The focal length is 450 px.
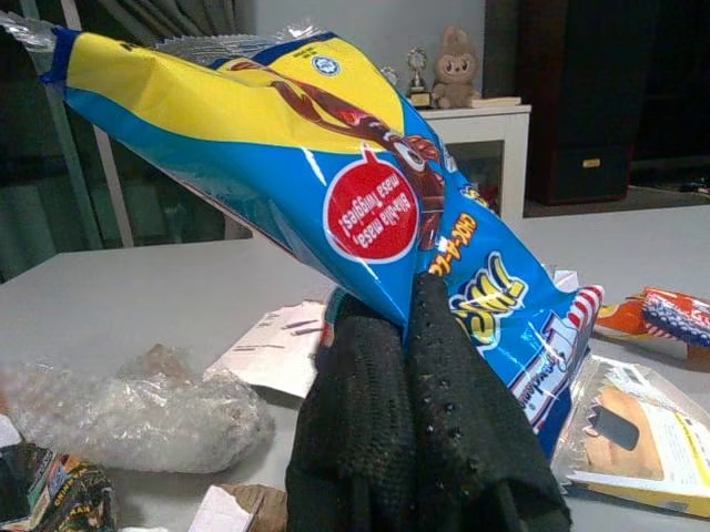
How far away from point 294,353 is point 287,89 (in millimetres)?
293

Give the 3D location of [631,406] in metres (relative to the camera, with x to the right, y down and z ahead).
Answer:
(0.156, 0.081, 0.254)

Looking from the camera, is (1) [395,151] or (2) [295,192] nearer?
(2) [295,192]

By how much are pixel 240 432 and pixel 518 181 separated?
1.119 meters

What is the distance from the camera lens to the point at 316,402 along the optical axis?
68 millimetres

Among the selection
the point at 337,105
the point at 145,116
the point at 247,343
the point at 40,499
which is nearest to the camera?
the point at 145,116

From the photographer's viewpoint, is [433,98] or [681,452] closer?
[681,452]

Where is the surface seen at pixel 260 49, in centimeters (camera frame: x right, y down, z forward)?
(-2.7, -5.9, 12.3)

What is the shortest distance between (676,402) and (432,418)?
325 millimetres

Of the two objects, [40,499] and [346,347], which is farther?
[40,499]

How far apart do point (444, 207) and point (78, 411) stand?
8.95 inches

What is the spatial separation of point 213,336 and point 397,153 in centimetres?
39.0

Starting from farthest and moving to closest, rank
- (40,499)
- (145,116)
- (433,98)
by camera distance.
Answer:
(433,98), (40,499), (145,116)

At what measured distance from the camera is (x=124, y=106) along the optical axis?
0.069 meters

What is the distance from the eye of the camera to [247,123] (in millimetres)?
75

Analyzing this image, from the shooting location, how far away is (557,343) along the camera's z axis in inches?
4.69

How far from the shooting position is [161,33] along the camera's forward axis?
1.272m

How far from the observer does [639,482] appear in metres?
0.215

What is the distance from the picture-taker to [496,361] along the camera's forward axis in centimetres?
10.8

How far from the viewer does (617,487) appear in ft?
0.719

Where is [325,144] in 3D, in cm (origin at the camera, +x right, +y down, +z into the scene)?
(-0.6, -2.3, 8.7)

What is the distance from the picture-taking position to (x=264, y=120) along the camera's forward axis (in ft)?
0.257

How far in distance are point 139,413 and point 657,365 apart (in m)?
0.377
